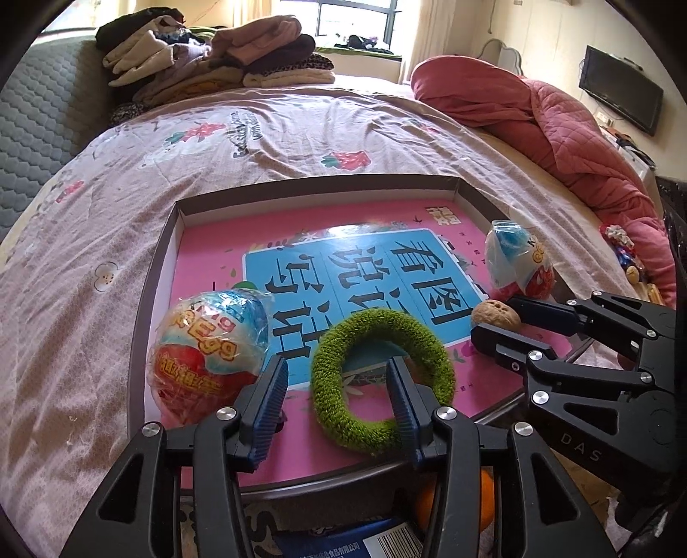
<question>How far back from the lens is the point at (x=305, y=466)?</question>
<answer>Looking through the camera, the point at (x=305, y=466) is about 4.2 inches away.</answer>
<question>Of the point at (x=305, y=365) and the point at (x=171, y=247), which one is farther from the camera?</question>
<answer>Given the point at (x=171, y=247) and the point at (x=305, y=365), the farther one from the lens is the point at (x=171, y=247).</answer>
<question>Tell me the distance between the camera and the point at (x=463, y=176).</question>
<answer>The distance from the camera to the point at (x=463, y=176) is 13.4 inches.</answer>
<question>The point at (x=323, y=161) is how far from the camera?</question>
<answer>The estimated depth of the point at (x=323, y=161) from the camera is 12.4 inches.</answer>
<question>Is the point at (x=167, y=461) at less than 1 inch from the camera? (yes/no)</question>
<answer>no</answer>
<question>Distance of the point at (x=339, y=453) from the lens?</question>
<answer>The point at (x=339, y=453) is at a depth of 4.5 inches.</answer>
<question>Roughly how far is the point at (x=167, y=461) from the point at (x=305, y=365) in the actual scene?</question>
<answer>Measured point to point, the point at (x=167, y=461) and the point at (x=305, y=365) are 3.7 inches apart.</answer>
